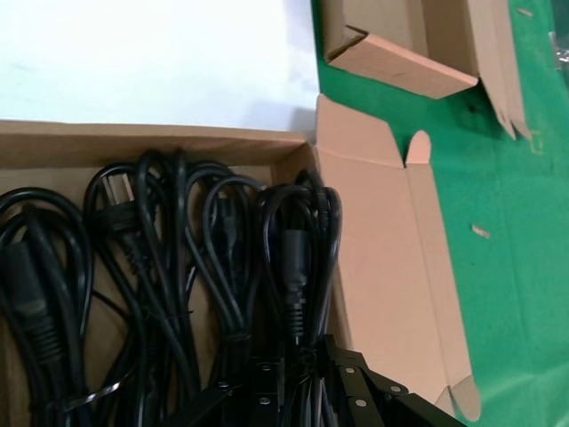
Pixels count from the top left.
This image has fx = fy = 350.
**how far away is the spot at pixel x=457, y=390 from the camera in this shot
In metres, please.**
0.358 metres

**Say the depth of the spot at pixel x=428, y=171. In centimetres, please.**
39.0 centimetres

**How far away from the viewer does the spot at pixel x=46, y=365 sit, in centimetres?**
17.1 centimetres

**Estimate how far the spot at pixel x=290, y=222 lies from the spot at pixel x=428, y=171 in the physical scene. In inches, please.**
9.3 inches

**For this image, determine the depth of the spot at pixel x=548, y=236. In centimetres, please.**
51.3 centimetres

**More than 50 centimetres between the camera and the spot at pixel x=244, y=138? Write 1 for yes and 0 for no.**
0

